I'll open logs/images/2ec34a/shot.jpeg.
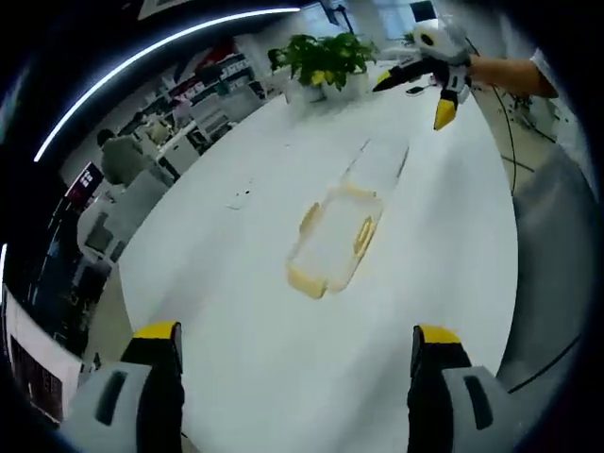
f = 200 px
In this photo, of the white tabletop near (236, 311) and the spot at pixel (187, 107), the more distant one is the spot at pixel (187, 107).
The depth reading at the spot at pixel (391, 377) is 169 mm.
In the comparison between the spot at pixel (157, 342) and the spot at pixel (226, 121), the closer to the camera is the spot at pixel (157, 342).
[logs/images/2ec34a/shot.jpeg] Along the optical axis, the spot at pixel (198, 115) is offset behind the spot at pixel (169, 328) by 2126 mm.
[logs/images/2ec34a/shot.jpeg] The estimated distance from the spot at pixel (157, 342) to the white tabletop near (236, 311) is 250 mm.
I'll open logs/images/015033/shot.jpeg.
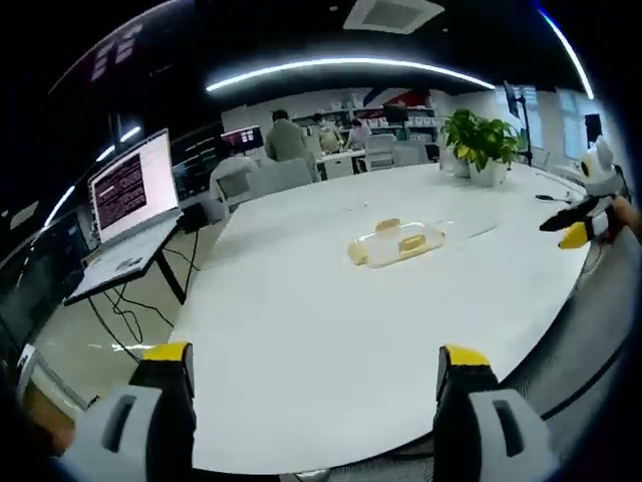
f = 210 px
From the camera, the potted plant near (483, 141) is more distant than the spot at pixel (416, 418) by 416 mm.
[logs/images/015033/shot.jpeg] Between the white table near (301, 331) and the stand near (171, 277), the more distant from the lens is the stand.
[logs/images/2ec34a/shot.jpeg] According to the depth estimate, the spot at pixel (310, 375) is 206 mm from the camera.
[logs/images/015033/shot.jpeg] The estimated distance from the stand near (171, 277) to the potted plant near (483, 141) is 1251 mm.
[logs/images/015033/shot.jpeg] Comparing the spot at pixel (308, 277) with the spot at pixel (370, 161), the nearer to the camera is the spot at pixel (308, 277).
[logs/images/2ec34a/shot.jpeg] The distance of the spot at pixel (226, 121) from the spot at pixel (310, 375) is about 3112 mm.
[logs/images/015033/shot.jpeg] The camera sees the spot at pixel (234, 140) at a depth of 2827 mm.
